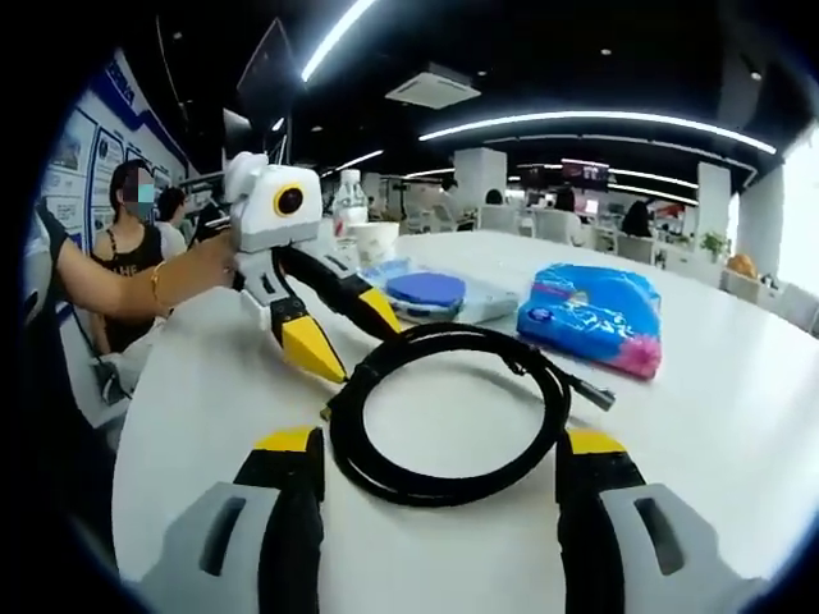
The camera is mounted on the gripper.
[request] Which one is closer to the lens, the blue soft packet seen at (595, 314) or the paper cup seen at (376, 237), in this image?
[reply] Should be the blue soft packet.
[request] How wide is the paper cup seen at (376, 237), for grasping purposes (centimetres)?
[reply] I'd put it at 5.8 cm.
